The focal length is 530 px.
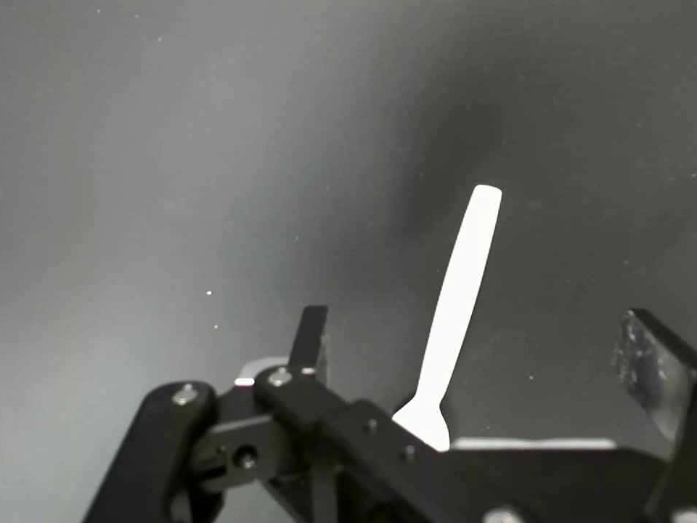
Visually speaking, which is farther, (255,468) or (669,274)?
(669,274)

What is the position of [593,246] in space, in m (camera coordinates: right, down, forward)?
(0.093, -0.006, 0.197)

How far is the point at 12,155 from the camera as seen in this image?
203 mm

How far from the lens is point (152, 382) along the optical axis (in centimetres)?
23.6

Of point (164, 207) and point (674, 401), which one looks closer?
point (674, 401)

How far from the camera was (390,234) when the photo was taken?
0.20m

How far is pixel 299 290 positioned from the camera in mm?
214

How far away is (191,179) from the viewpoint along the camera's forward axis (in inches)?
7.90

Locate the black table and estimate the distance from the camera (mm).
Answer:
[126,218], 209 mm

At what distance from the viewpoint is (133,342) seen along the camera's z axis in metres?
0.23

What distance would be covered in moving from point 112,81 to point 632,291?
0.21 m

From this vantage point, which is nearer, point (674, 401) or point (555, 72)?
point (674, 401)

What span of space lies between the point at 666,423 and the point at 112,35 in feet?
0.67

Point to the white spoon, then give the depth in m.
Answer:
(454, 309), 0.210 m

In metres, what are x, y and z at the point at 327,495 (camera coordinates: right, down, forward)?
(-0.004, 0.043, 0.098)

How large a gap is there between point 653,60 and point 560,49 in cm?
3.1

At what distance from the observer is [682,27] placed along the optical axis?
168 millimetres

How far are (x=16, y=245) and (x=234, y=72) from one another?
113mm

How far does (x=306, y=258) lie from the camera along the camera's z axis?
208 mm
